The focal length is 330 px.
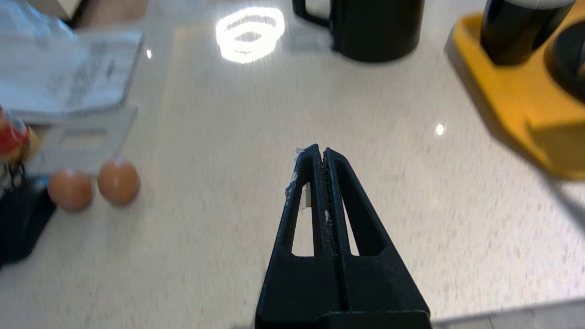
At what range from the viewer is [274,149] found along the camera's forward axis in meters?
0.426

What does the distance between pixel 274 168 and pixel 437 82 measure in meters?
0.265

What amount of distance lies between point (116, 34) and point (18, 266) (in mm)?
419

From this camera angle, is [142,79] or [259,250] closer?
[259,250]

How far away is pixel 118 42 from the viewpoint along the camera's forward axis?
575 millimetres

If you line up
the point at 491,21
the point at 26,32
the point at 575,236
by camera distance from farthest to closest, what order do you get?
the point at 26,32, the point at 491,21, the point at 575,236

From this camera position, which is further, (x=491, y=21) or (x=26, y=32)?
(x=26, y=32)

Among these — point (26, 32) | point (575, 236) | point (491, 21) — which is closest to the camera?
point (575, 236)

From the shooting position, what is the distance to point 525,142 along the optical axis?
356 millimetres

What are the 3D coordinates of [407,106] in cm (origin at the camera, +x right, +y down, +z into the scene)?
(15.7, -8.0, 43.9)

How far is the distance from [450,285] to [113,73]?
1.869ft

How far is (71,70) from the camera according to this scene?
0.547 m

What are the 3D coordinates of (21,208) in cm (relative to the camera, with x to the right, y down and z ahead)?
(-34.1, 5.5, 39.6)

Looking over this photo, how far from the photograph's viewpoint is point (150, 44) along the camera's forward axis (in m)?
0.578

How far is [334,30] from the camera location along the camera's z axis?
0.482 meters

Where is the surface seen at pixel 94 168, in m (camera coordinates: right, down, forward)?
(-0.284, 0.006, 0.453)

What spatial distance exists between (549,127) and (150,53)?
61.1 centimetres

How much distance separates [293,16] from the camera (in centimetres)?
58.4

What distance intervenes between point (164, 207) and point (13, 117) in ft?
0.883

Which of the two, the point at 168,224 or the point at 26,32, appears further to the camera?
the point at 26,32

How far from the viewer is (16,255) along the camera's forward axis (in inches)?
15.08

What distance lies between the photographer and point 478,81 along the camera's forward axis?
0.413 metres

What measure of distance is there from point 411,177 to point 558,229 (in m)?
0.148
